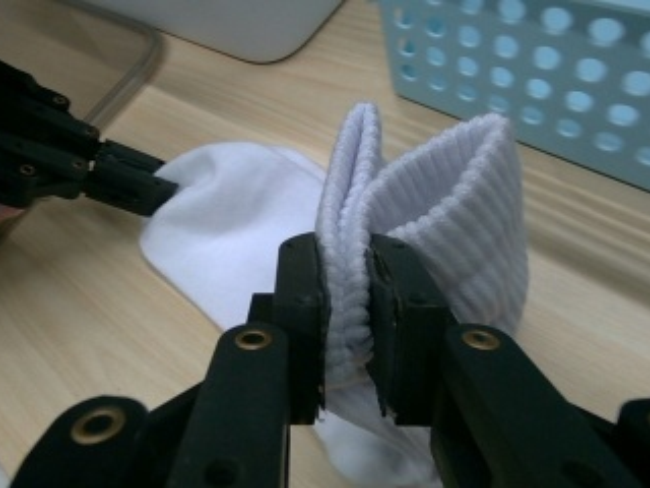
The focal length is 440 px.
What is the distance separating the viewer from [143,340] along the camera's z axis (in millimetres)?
206

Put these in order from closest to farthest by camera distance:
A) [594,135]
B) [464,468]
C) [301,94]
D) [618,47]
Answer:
[464,468] < [618,47] < [594,135] < [301,94]

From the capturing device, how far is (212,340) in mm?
199

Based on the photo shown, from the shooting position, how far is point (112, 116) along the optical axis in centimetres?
28.6

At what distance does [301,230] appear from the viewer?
0.21 m

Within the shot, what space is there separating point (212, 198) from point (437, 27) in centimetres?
12.3

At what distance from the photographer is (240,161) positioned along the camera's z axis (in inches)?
8.25

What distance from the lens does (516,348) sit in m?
0.07

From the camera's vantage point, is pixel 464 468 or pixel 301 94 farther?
pixel 301 94

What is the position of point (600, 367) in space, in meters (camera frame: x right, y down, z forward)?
(0.099, 0.044, 0.163)

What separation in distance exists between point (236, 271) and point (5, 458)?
136 millimetres

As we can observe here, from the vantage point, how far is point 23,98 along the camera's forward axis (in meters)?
0.20

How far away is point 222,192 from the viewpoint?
8.25 inches

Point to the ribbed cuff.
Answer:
(427, 214)

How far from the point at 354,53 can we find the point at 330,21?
1.45 inches

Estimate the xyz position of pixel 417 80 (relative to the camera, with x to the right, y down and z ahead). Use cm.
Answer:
(4.4, -7.9, 21.5)

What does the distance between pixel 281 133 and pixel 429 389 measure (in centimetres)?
19.5

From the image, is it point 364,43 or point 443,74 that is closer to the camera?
point 443,74
